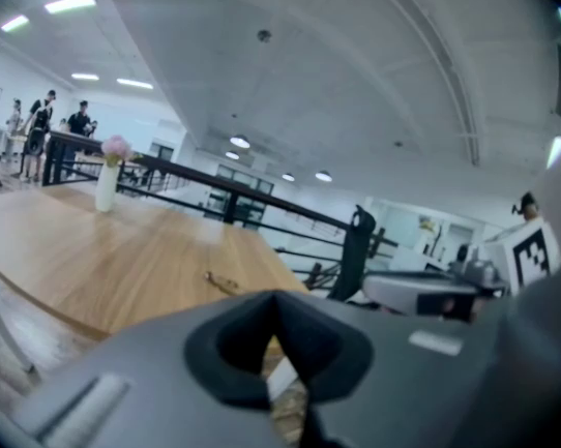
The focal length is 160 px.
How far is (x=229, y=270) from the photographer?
45.5 cm

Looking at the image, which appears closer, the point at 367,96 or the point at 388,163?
the point at 367,96

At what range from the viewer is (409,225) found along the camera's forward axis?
415.1 centimetres

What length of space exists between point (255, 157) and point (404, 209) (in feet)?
20.024

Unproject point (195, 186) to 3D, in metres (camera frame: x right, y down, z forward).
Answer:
(-3.540, -1.522, 5.808)

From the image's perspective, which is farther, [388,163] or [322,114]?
[388,163]

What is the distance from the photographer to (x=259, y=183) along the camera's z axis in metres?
7.253

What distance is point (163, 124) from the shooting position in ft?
11.805

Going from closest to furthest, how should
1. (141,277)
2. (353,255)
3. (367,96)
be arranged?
(141,277)
(353,255)
(367,96)

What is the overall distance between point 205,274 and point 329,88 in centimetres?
376.8

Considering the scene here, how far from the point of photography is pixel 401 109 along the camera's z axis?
225.8 centimetres

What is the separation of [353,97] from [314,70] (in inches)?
39.43

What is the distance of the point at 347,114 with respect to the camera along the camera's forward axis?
3058 millimetres

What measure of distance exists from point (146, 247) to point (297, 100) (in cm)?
410.6

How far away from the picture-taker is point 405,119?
246.5 centimetres

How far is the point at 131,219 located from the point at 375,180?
6.268 metres

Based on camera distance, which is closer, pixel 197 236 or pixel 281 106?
pixel 197 236

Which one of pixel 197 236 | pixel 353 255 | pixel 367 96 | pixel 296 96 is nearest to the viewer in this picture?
pixel 197 236

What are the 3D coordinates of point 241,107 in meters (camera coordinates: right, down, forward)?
(-1.062, -3.273, 3.601)

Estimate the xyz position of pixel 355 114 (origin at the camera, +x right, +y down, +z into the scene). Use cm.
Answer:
(178.9, -252.6, 296.1)

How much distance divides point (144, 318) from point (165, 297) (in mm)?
66

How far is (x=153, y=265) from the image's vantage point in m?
0.319

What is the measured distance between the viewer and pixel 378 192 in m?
4.522
